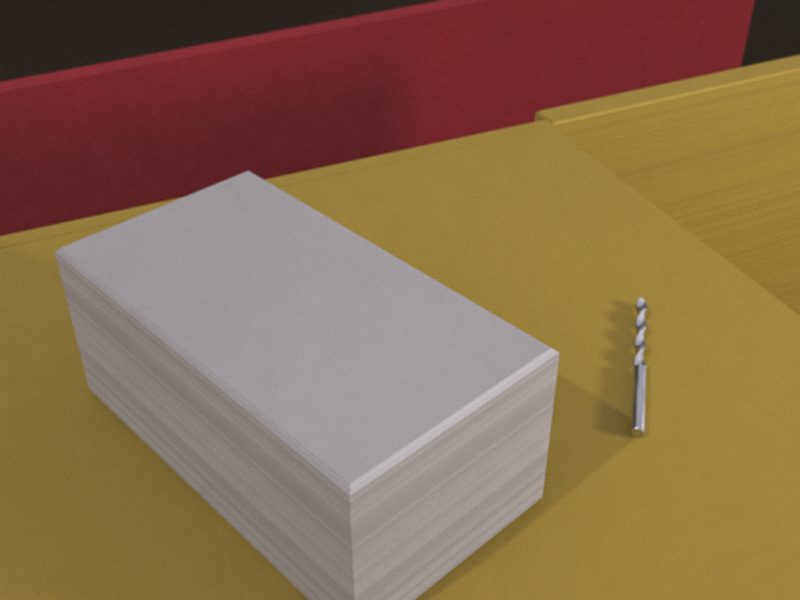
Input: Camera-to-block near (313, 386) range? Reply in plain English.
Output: Seen from the camera, the block near (313, 386) lies at a depth of 20.2 cm.
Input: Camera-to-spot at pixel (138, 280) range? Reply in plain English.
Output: Seen from the camera, the spot at pixel (138, 280) lies at a depth of 23.3 cm.
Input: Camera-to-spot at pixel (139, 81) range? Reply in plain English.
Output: Seen from the camera, the spot at pixel (139, 81) lies at a depth of 80.4 cm.
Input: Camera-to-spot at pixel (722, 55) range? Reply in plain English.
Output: Seen from the camera, the spot at pixel (722, 55) lies at a depth of 110.9 cm.
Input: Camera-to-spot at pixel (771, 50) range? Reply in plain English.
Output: Seen from the camera, the spot at pixel (771, 50) lies at a depth of 294.6 cm.
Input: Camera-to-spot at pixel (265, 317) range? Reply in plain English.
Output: Seen from the camera, the spot at pixel (265, 317) lies at a depth of 22.1 cm.
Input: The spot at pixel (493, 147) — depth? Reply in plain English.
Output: In camera coordinates, the spot at pixel (493, 147) has a depth of 39.3 cm.
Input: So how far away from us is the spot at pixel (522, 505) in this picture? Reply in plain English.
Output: Looking through the camera, the spot at pixel (522, 505) is about 23.4 cm away.
